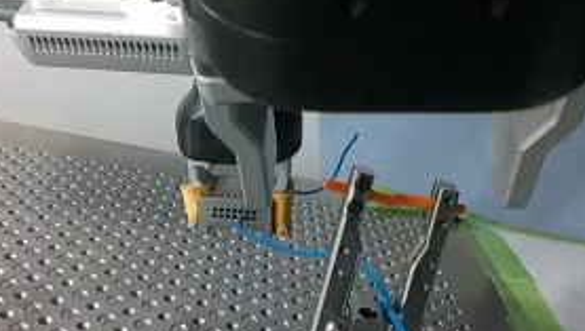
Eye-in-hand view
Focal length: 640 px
For my depth test, please say which of point (345, 256) and point (146, 232) is the farther object.
point (146, 232)
How far from point (345, 256) is point (469, 304) (cm)?
33 centimeters
Estimate how far from the lens point (205, 264) is. I need it in cm.
45 centimeters
Estimate the distance between the camera and point (545, 300). I need it in cm.
51 centimeters
